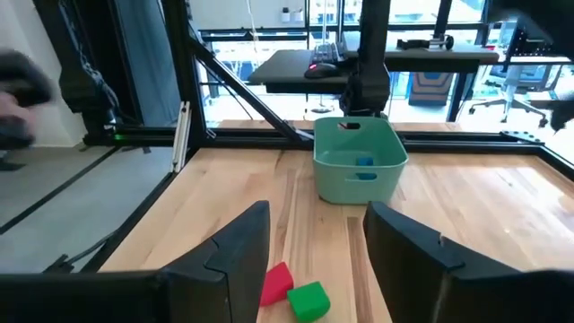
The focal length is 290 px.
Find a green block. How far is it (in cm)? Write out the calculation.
Pixel: (308, 297)
Edges: (293, 309), (326, 295)
Apparent size = sqrt((326 - 293)^2 + (309 - 295)^2) = 36 px
Real size ≈ 3.7 cm
Depth = focal length * real size / apparent size = 290 * 3.7 / 36 = 29.8 cm
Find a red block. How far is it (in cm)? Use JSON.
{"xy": [278, 283], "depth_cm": 31.8}
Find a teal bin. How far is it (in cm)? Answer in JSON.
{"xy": [353, 138], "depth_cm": 60.5}
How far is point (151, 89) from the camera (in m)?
2.607
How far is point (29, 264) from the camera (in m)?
1.453
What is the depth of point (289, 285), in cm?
31.7
